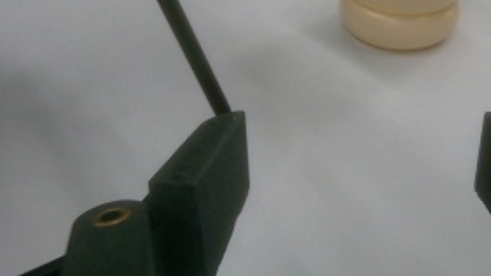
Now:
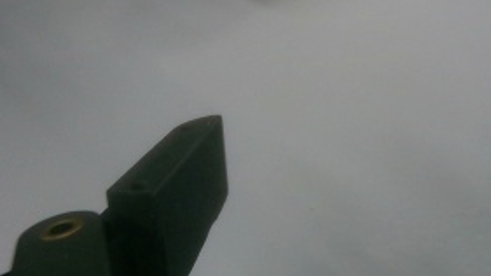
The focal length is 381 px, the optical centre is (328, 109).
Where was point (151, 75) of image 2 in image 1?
[257, 160]
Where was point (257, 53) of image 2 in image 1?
[378, 146]
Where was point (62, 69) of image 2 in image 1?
[159, 136]
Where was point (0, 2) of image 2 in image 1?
[102, 42]
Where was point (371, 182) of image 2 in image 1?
out of view
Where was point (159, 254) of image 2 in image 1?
on the gripper
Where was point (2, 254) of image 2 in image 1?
out of view
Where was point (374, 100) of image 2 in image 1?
out of view
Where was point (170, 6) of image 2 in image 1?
[275, 68]
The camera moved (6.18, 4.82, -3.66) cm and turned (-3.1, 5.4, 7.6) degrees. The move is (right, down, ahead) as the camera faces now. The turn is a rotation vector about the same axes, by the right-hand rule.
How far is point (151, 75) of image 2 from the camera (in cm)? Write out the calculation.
In image 1: (257, 160)
Lens distortion: small
With the camera's turn undone = (257, 160) rotated by (3.1, -5.4, -7.6) degrees = (226, 152)
Shift in y = 152 - 75 = 77 px
Pixels from centre = 152 - 109 = 43 px
Depth = (focal length × move down - pixels from centre × move ahead) / shift = (381 × 4.82 - 43 × (-3.66)) / 77 = (1836.42 - (-157.38)) / 77 = 1993.8 / 77 = 25.9 cm
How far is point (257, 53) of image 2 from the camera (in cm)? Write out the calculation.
In image 1: (378, 146)
Lens distortion: small
With the camera's turn undone = (378, 146) rotated by (3.1, -5.4, -7.6) degrees = (345, 121)
Shift in x = 345 - 257 = 88 px
Pixels from centre = 345 - 328 = 17 px
Depth = (focal length × move right - pixels from centre × move ahead) / shift = (381 × 6.18 - 17 × (-3.66)) / 88 = (2354.58 - (-62.22)) / 88 = 2416.8 / 88 = 27.5 cm
